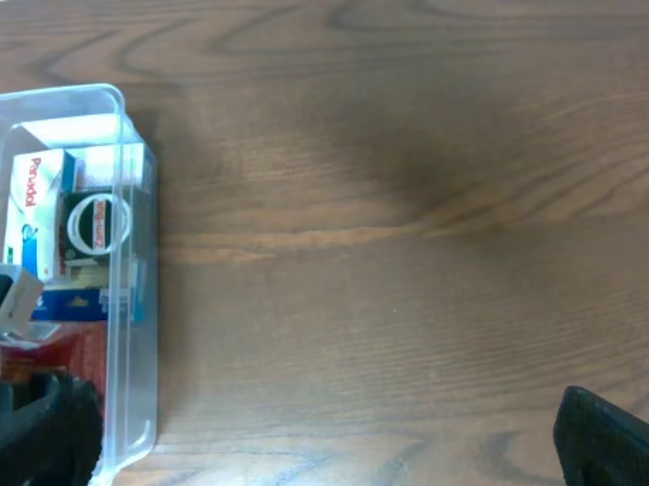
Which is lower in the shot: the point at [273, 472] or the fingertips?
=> the point at [273, 472]
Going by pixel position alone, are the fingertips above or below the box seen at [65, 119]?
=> below
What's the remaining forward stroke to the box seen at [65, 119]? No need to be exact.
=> roughly 36 centimetres
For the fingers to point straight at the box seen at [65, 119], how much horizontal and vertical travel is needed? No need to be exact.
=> 24 centimetres left, then 1 centimetre up
